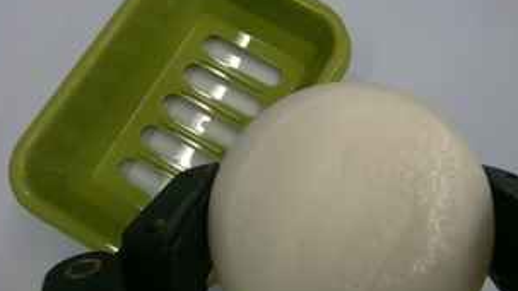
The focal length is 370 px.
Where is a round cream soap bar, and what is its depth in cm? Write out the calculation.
Pixel: (349, 213)
Endpoints: (209, 225), (493, 225)
Span in the image = 493 − 209 = 284 px
Actual span ≈ 6.0 cm
Depth = focal length × actual span ÷ span in the image = 370 × 6.0 ÷ 284 = 7.8 cm
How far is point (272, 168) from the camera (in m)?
0.078
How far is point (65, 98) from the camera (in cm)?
14.3
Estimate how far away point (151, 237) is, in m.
0.065
